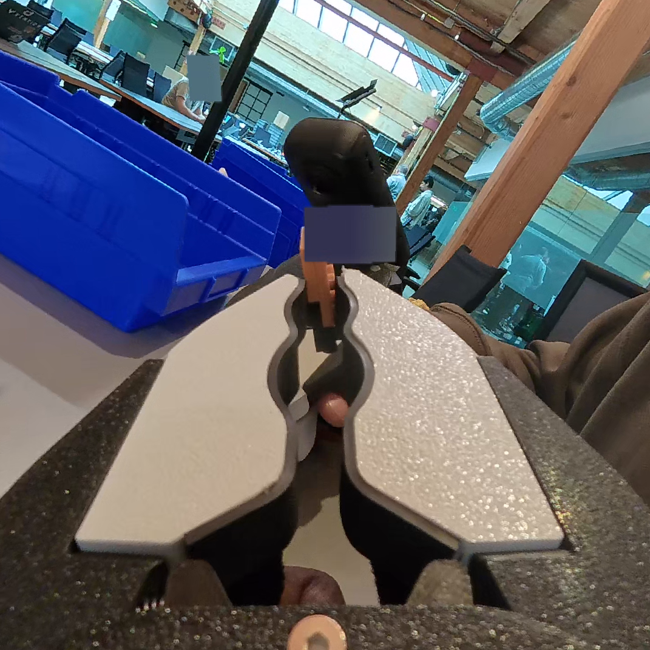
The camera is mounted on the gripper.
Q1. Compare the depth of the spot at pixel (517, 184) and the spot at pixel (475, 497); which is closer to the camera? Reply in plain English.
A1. Looks like the spot at pixel (475, 497).

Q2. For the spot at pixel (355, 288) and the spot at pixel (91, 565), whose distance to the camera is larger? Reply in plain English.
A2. The spot at pixel (355, 288) is farther.

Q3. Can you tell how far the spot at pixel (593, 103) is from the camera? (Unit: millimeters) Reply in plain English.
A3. About 1647 mm.

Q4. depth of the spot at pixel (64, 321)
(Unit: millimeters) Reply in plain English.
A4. Its depth is about 302 mm.

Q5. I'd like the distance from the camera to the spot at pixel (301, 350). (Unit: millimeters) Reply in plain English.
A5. Its depth is about 244 mm.

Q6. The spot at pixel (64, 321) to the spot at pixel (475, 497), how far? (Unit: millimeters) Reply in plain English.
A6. roughly 297 mm

